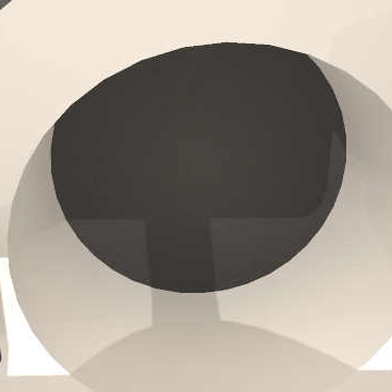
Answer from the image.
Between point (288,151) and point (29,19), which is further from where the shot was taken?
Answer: point (288,151)
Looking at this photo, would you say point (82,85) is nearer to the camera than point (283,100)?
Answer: yes
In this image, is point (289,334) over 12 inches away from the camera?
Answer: no
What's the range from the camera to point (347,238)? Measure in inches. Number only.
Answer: 5.5
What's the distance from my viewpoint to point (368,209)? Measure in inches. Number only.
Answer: 5.2
